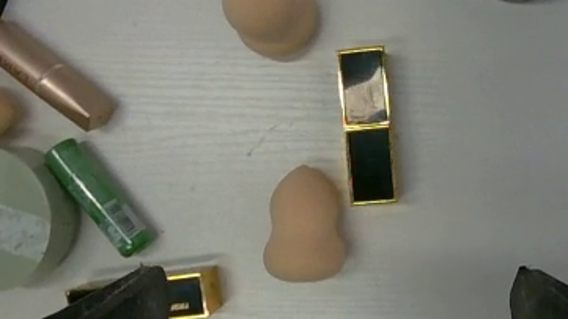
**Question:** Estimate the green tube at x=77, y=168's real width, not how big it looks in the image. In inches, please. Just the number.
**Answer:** 0.8

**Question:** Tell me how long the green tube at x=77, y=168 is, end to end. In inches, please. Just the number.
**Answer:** 2.7

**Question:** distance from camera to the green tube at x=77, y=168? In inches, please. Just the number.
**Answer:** 12.4

